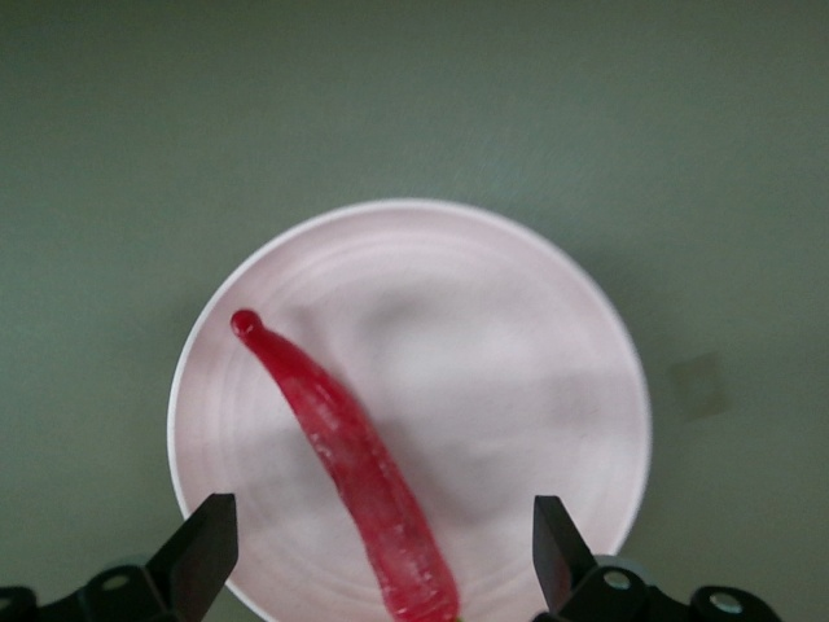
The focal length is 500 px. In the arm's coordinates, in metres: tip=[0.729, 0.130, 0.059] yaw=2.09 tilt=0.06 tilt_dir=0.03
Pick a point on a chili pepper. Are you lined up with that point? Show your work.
Chili pepper: at (351, 468)
Going straight down, the gripper lands at: (399, 434)
Gap right in the picture: about -0.019 m
Gap up in the picture: about -0.005 m
Picture right, in the arm's axes = (cos(yaw), sin(yaw)) = (cos(2.09), sin(2.09)) = (-0.496, 0.868)
Picture up, in the arm's axes = (-sin(yaw), cos(yaw)) = (-0.868, -0.496)
Move = gap right * picture right + gap up * picture up = -0.019 * (-0.496, 0.868) + (-0.005) * (-0.868, -0.496) = (0.014, -0.014) m
New position = tip + move = (0.729, 0.130) + (0.014, -0.014) = (0.743, 0.116) m
Distance to move = sqrt(0.014^2 + (-0.014)^2) = 0.01980 m
Lined up (within 0.02 m)? 0.01980 < 0.02, so yes
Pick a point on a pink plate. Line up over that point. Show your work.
Pink plate: at (518, 325)
Going straight down, the gripper lands at: (399, 434)
Gap right in the picture: about 0.053 m
Gap up in the picture: about 0.050 m
Picture right, in the arm's axes = (cos(yaw), sin(yaw)) = (cos(2.09), sin(2.09)) = (-0.496, 0.868)
Picture up, in the arm's axes = (-sin(yaw), cos(yaw)) = (-0.868, -0.496)
Move = gap right * picture right + gap up * picture up = 0.053 * (-0.496, 0.868) + 0.050 * (-0.868, -0.496) = (-0.070, 0.021) m
New position = tip + move = (0.729, 0.130) + (-0.070, 0.021) = (0.659, 0.151) m
Distance to move = sqrt((-0.070)^2 + 0.021^2) = 0.073 m
Lined up to begin with (within 0.02 m)? 0.073 >= 0.02, so no
